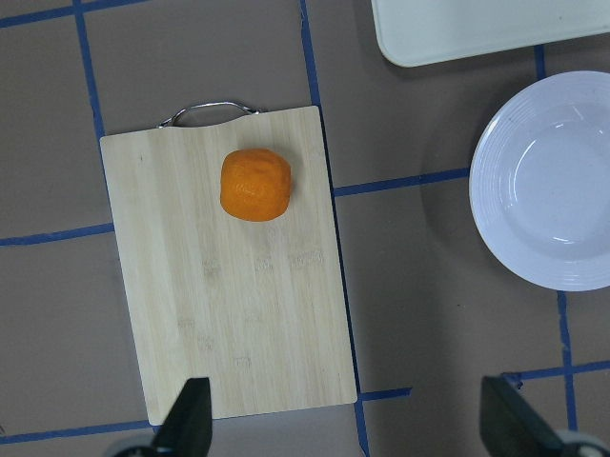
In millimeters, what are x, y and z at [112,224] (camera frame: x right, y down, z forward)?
(-220, -7, 500)

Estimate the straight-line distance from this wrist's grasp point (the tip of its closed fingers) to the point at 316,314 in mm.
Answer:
334

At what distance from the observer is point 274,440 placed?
1.707ft

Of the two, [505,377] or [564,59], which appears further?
[505,377]

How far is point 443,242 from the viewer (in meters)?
0.492

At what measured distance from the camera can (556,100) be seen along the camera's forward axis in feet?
1.469

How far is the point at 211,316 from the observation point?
496 millimetres

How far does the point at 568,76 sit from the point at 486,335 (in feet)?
0.939

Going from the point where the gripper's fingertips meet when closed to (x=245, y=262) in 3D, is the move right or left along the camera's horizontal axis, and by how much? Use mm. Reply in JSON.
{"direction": "left", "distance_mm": 81}

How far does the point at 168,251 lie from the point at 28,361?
0.222 meters

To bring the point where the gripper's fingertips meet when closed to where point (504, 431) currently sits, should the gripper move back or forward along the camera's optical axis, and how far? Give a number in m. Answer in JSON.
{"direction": "back", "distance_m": 0.032}

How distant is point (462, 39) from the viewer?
0.467 meters

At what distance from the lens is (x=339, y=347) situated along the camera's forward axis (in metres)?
0.495

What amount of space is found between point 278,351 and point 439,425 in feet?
0.680

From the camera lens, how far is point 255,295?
1.612 ft

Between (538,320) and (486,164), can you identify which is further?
(538,320)

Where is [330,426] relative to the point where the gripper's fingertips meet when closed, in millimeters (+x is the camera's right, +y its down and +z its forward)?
(14, 172, 356)

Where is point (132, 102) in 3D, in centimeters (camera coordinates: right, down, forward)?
(-19.3, -14.1, 48.5)

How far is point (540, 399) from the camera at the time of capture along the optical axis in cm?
50.7

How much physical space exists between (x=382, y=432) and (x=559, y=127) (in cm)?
39.2

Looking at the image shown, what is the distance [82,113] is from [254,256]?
0.814 ft

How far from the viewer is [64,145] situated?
49.3cm

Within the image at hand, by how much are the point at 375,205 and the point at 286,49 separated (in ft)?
0.637

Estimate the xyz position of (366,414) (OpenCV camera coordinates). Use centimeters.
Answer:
(6.8, 21.5, 51.4)
